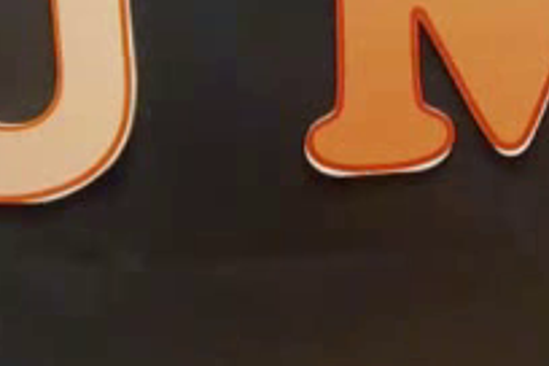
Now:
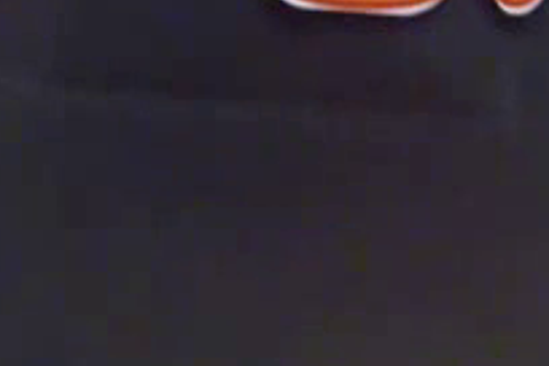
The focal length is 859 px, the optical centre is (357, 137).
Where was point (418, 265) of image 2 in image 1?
out of view
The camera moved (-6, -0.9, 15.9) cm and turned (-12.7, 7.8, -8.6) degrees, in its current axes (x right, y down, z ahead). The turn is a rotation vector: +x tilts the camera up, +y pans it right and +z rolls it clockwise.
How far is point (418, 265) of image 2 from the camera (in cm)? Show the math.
In image 1: out of view, so can't triangulate
Depth ≈ 58.2 cm
